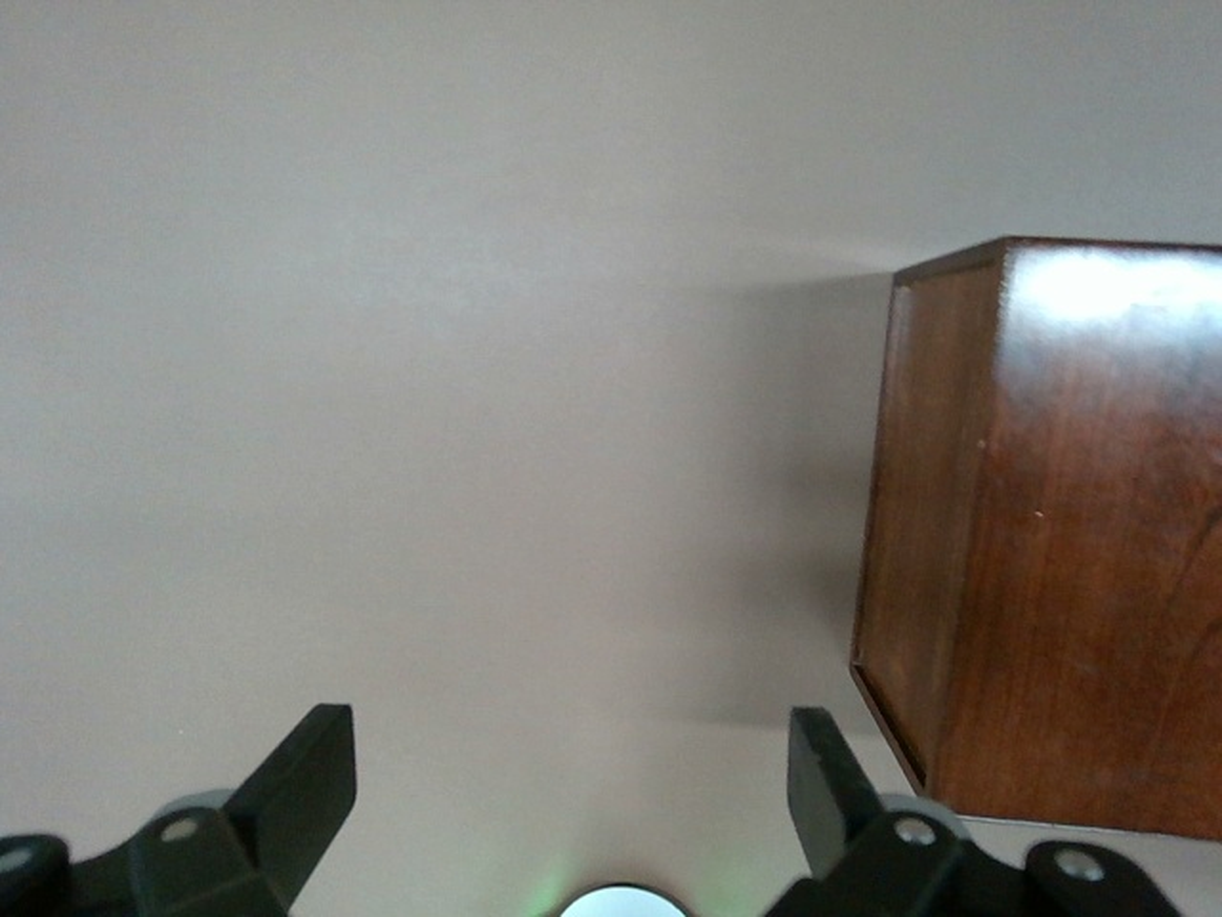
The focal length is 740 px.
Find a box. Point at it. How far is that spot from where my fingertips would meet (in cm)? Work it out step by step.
Where the fingertips would meet: pixel (570, 746), depth ≈ 16.4 cm
Box: pixel (1039, 537), depth ≈ 41.6 cm
Ahead = object depth - fingertip depth = 41.6 - 16.4 = 25.2 cm
Right of the fingertips ≈ 25.0 cm
Down from the fingertips ≈ -2.2 cm
Total distance = √(ahead² + right² + down²) = √(25.2² + 25.0² + (-2.2)²) = 35.6 cm
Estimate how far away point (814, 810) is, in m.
0.134
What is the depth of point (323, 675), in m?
0.696
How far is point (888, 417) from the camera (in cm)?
59.5
